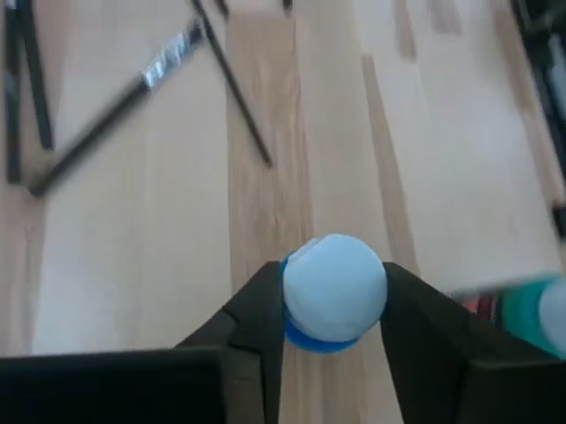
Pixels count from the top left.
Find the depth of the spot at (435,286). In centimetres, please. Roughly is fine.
22 cm.
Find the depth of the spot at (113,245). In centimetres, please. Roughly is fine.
19 cm.
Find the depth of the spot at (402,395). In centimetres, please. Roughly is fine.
9 cm.
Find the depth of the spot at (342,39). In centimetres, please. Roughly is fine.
26 cm.
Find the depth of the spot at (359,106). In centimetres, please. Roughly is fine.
24 cm.
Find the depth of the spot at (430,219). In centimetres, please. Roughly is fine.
23 cm.
